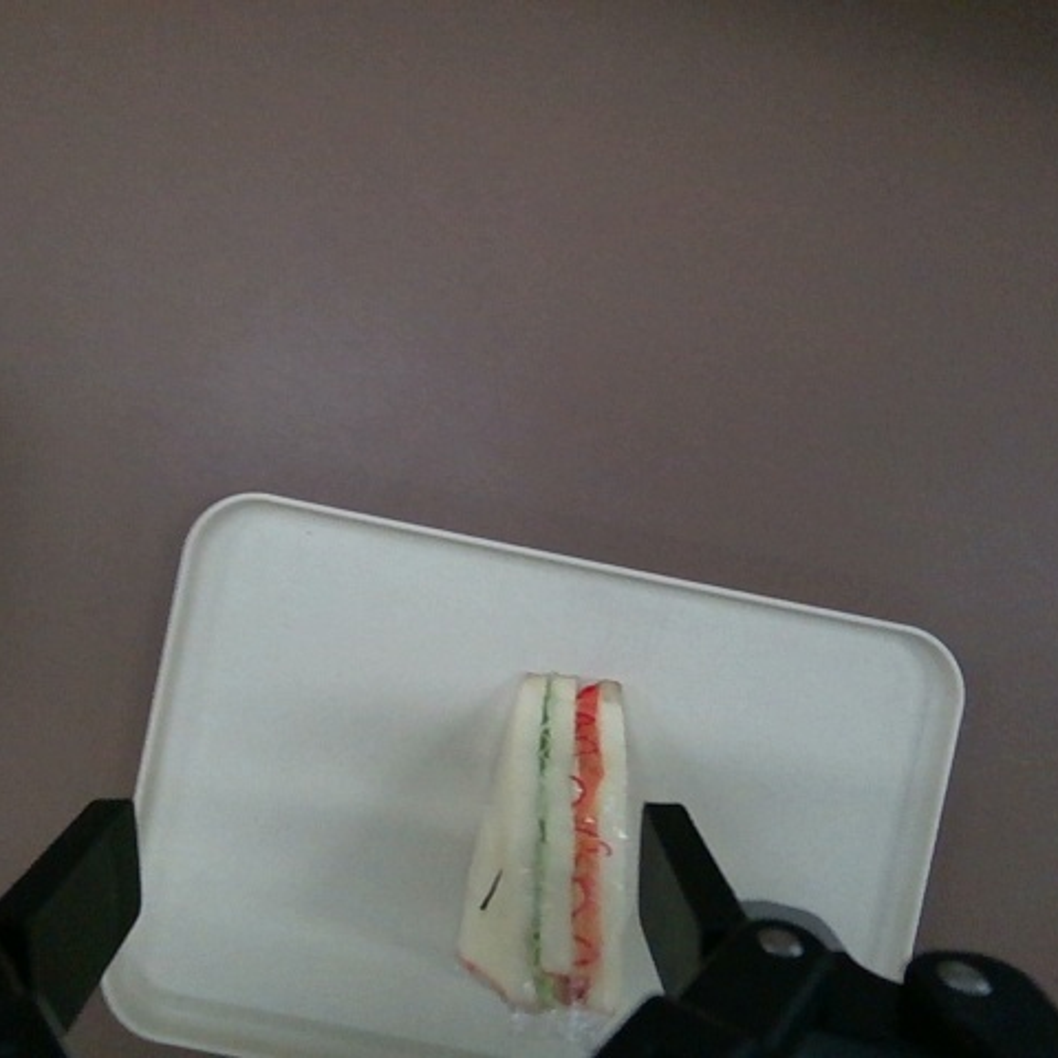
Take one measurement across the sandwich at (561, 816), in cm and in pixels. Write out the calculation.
True size ~ 14.3 cm
Edges: (536, 1009), (579, 681)
Apparent size = sqrt((579 - 536)**2 + (1009 - 681)**2) = 331 px
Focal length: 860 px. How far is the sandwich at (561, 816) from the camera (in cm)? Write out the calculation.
Depth = focal length * true size / apparent size = 860 * 14.3 / 331 = 37.2 cm
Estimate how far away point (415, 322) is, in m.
0.415
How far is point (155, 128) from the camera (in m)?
0.414
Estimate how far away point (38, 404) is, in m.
0.413
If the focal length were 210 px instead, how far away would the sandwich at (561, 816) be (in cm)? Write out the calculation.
Depth = focal length * true size / apparent size = 210 * 14.3 / 331 = 9.1 cm
